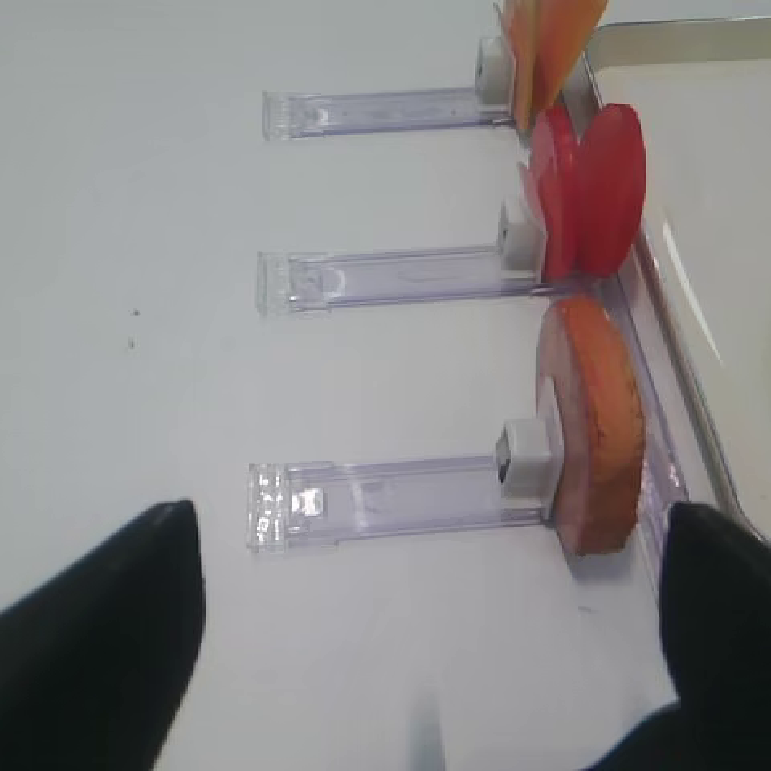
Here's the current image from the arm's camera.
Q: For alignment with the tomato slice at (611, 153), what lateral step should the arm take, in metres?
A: right 0.085
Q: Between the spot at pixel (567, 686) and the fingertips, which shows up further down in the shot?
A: the spot at pixel (567, 686)
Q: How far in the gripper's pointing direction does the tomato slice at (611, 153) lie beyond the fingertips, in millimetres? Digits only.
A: 261
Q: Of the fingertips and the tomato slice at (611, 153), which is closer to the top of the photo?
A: the tomato slice at (611, 153)
